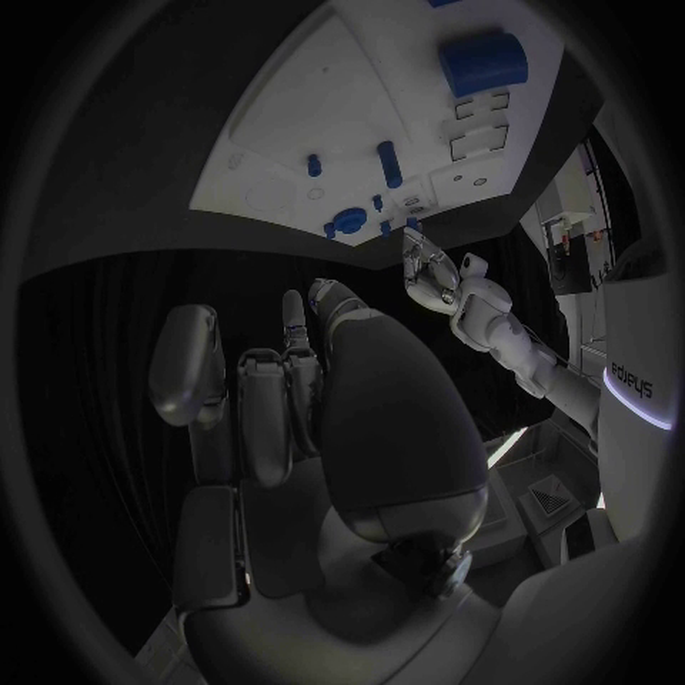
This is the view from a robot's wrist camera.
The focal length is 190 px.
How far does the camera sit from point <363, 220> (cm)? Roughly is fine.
roughly 31 centimeters
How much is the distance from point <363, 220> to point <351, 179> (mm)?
roughly 109 millimeters
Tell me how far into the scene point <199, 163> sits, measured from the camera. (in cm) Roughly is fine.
roughly 12 centimeters
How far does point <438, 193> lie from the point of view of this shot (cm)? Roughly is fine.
roughly 25 centimeters
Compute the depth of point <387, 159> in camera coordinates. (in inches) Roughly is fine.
roughly 6 inches
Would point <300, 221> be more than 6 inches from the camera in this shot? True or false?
true
